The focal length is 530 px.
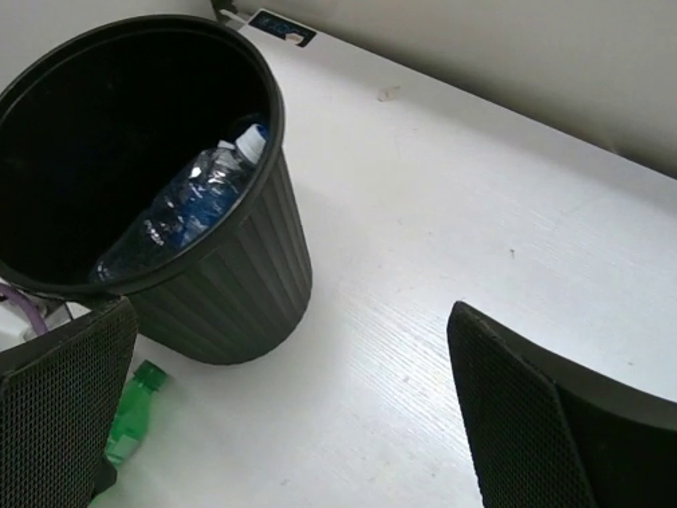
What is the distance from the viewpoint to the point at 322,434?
505mm

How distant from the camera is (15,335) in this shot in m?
0.338

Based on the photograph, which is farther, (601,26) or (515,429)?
(601,26)

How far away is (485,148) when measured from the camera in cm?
62.5

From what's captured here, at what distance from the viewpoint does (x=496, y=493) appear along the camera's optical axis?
0.113 metres

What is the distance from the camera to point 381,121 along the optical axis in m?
0.664

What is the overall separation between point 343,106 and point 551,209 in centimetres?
28.6

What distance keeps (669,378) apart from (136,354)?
53.0cm

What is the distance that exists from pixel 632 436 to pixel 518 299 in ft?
1.625

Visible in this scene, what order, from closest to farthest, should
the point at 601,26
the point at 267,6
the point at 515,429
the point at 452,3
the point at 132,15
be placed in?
1. the point at 515,429
2. the point at 601,26
3. the point at 452,3
4. the point at 132,15
5. the point at 267,6

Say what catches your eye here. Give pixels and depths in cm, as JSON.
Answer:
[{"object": "blue label", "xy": [184, 204], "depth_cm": 41.3}]

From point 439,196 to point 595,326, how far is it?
0.210 meters

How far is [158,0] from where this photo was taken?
72.7cm

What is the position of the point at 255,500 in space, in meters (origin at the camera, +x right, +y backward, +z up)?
(-0.078, -0.486, -0.232)

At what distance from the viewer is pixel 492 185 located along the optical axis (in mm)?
602

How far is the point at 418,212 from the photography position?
1.968 ft

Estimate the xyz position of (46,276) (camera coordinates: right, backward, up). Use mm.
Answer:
(-217, -377, -17)

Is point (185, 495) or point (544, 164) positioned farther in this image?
point (544, 164)
